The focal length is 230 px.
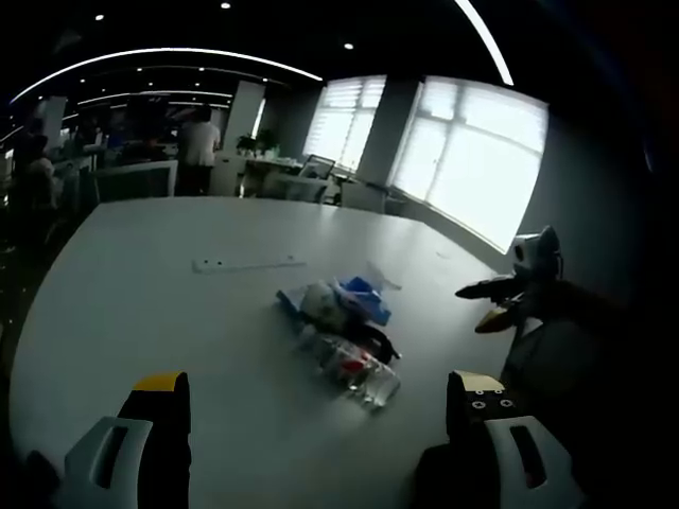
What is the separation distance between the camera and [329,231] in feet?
2.588

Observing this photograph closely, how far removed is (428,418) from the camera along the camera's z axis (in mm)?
273

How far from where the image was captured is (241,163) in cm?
267.1

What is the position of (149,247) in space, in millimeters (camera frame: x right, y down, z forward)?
(-476, -55, 453)

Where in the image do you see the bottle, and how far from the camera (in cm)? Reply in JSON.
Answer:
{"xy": [355, 371], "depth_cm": 31.3}

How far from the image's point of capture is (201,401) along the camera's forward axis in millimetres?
224

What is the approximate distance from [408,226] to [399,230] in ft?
0.520

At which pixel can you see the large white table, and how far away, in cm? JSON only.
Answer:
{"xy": [138, 297], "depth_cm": 32.1}

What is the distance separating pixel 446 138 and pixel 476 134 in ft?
1.335

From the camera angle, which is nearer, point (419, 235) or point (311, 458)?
point (311, 458)

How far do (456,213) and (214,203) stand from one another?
2297 millimetres

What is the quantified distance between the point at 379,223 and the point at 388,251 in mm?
308

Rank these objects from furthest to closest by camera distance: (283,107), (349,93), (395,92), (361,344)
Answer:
1. (283,107)
2. (349,93)
3. (395,92)
4. (361,344)

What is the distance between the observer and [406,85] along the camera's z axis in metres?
2.185

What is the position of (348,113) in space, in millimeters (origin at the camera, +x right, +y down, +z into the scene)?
(331, -2713, 3280)

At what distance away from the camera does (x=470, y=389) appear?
0.074m

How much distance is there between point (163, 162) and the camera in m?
0.711

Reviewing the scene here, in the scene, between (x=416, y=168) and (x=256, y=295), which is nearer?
(x=256, y=295)

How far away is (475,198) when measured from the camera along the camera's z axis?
1898mm
